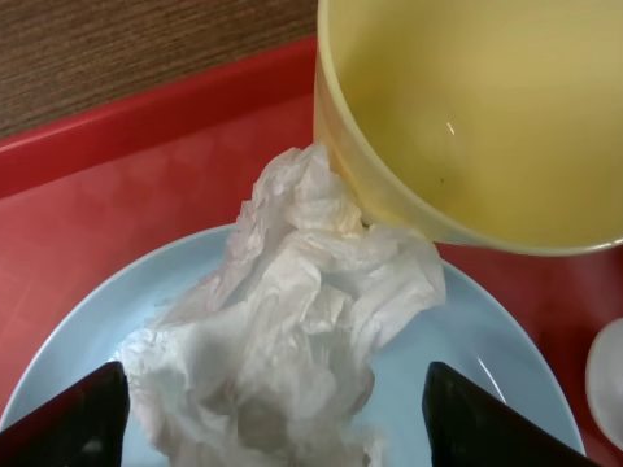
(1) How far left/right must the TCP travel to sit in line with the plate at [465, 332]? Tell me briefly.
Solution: Looks like 2.4 inches to the right.
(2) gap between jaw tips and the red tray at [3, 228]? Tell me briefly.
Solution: It's 4.6 inches.
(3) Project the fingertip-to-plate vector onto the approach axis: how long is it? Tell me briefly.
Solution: Around 1.6 inches to go.
